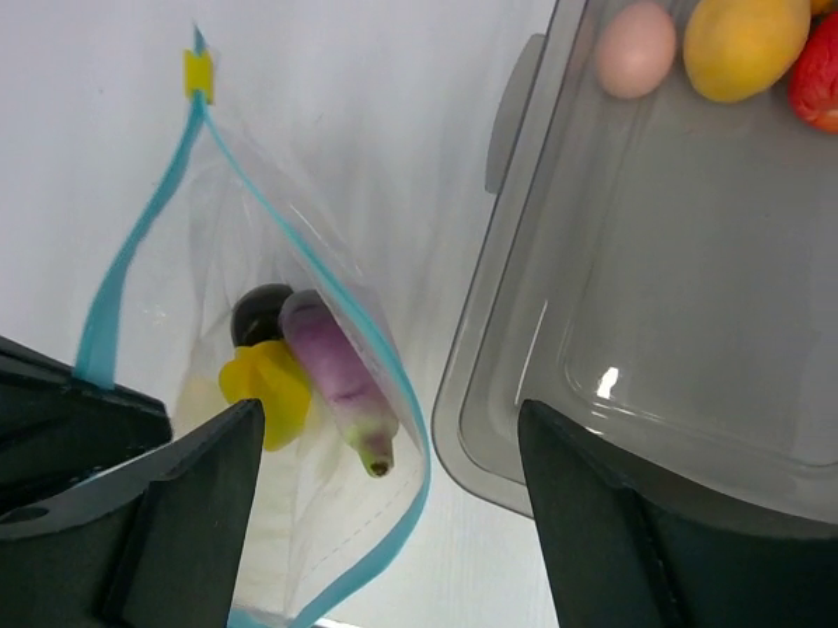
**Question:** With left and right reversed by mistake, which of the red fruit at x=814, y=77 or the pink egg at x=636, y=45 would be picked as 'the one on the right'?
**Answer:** the pink egg

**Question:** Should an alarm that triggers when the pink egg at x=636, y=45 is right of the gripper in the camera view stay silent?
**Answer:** no

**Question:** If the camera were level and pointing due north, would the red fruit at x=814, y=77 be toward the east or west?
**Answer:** east

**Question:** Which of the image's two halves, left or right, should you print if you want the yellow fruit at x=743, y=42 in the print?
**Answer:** right

